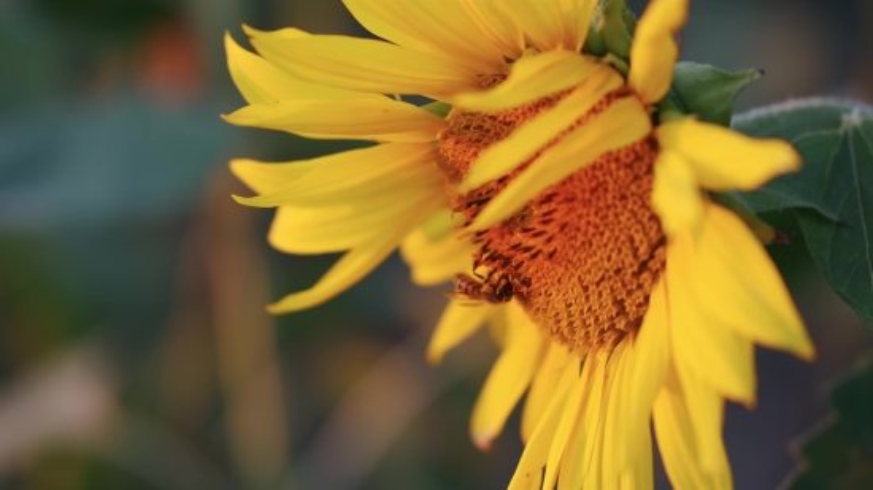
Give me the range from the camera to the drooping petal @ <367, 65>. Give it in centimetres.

Approximately 27.1 centimetres

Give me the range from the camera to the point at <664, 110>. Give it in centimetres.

Approximately 26.0 centimetres

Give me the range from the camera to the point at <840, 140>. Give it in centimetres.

Approximately 30.7 centimetres

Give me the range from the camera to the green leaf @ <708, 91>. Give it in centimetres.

Approximately 26.0 centimetres

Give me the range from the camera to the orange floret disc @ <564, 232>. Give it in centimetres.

Approximately 27.9 centimetres

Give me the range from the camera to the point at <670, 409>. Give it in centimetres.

Approximately 27.4 centimetres

